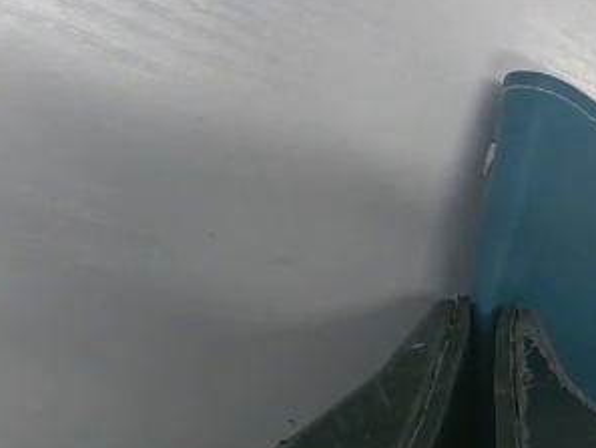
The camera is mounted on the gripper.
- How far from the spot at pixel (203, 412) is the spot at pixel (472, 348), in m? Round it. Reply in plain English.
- The vector from the spot at pixel (472, 348) to the spot at pixel (203, 412) has a length of 0.05 meters.
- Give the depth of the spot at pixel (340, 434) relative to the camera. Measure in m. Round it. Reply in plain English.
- The spot at pixel (340, 434) appears at a camera distance of 0.09 meters.
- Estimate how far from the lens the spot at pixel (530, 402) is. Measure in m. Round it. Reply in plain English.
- The depth of the spot at pixel (530, 402) is 0.09 meters.
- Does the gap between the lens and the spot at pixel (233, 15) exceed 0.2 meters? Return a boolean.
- False
